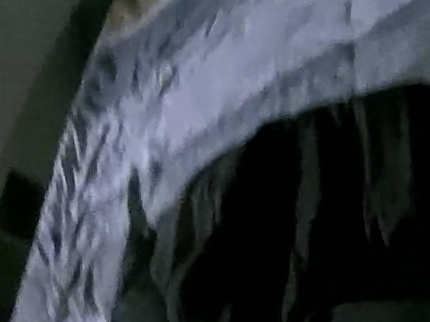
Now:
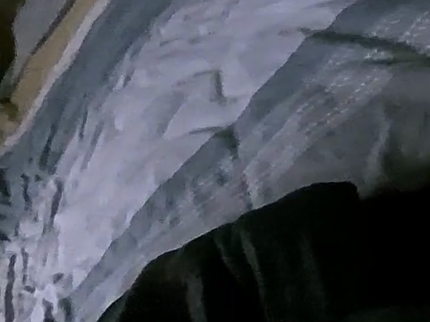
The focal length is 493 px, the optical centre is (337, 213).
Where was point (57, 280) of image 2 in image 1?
[153, 146]
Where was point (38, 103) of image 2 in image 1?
[165, 2]
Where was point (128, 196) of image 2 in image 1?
[244, 84]
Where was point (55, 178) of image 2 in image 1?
[170, 64]
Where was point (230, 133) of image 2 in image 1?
[351, 46]
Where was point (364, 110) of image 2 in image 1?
out of view
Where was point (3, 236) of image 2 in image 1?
[101, 108]
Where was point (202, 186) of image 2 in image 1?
[317, 82]
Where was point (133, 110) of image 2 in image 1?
[263, 19]
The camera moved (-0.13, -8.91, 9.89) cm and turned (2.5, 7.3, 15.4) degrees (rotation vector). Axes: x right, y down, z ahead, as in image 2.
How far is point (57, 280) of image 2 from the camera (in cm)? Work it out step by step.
In image 1: (153, 146)
Lens distortion: too large to triangulate
Depth by eye ≈ 71.4 cm
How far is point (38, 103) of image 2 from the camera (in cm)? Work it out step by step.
In image 1: (165, 2)
Lens distortion: too large to triangulate
Depth by eye ≈ 109.8 cm
